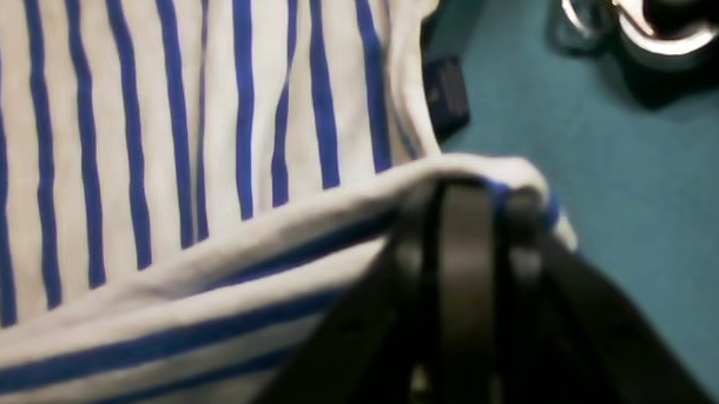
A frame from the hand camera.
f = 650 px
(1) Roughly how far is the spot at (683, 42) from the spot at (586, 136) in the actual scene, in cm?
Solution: Just about 3.8 cm.
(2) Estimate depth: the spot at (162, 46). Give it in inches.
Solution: 9.9 in from the camera.
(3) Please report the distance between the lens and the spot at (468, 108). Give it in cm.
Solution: About 20.6 cm.
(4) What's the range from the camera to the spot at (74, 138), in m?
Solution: Roughly 0.255 m from the viewpoint.
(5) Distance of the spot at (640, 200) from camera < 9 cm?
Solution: no
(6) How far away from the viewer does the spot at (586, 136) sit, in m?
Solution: Looks like 0.192 m.
